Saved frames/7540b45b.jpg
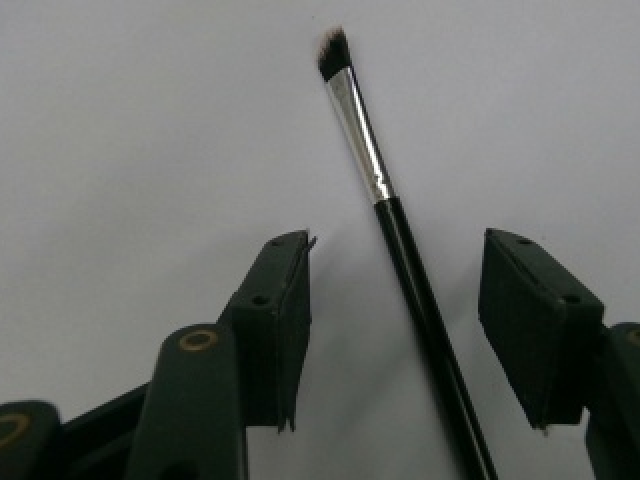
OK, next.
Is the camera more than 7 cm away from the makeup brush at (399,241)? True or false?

true

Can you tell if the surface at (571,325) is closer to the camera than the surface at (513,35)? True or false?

true

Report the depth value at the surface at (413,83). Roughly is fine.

13 cm from the camera.

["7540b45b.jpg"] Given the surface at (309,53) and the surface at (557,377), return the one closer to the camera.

The surface at (557,377) is in front.

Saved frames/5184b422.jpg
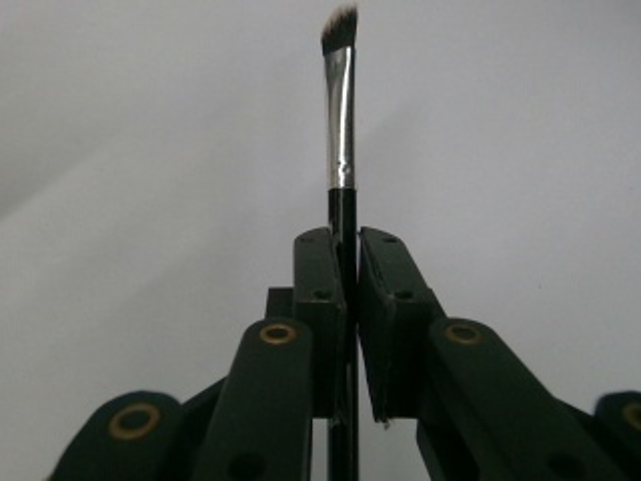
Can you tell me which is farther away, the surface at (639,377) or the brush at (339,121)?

I think the surface at (639,377).

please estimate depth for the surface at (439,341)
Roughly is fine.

7 cm or so.

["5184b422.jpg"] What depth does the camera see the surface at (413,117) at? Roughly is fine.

19 cm.

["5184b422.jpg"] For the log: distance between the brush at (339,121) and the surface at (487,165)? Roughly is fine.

About 10 cm, straight-line.

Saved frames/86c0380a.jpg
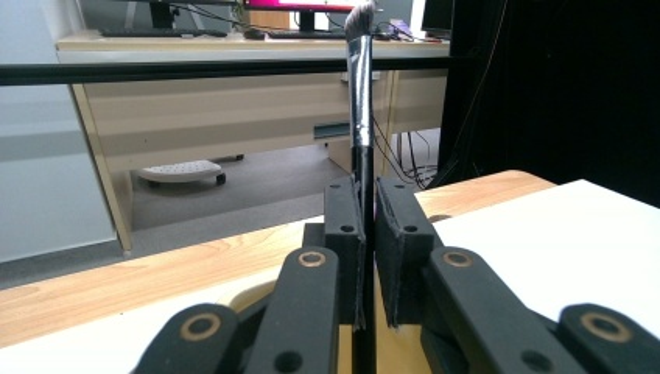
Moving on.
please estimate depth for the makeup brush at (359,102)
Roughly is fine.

Close to 12 cm.

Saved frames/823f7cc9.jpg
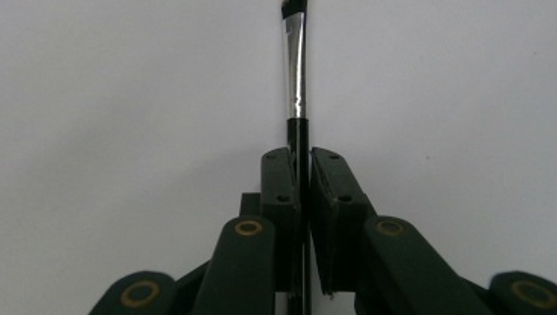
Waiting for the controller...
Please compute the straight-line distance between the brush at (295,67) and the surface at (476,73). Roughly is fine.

Estimated: 7 cm.

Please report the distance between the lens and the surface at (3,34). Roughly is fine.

I'd say 12 cm.

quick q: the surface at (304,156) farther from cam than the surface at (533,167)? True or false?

false

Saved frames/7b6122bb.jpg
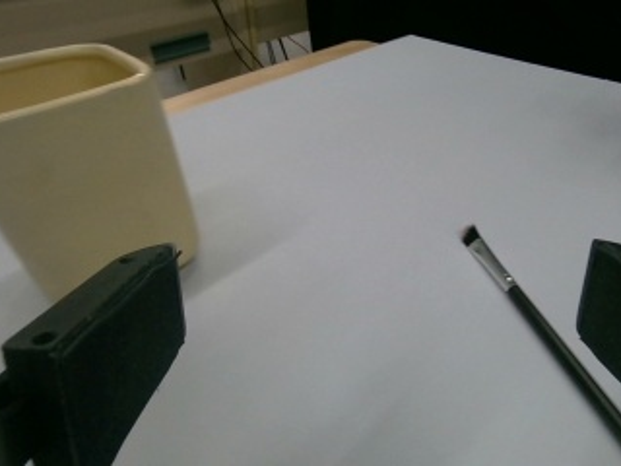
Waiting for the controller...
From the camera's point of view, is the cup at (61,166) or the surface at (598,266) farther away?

The cup at (61,166) is further.

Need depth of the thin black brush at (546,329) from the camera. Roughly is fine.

It's about 20 cm away.

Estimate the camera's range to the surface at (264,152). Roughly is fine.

It's 35 cm away.

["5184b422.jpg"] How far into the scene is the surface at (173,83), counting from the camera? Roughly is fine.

About 19 cm.

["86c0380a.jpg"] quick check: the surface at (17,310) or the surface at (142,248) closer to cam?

The surface at (17,310) sits closer.

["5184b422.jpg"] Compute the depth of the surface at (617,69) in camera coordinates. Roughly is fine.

Somewhere near 21 cm.

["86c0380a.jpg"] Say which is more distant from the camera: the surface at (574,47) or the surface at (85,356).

The surface at (574,47) is more distant.

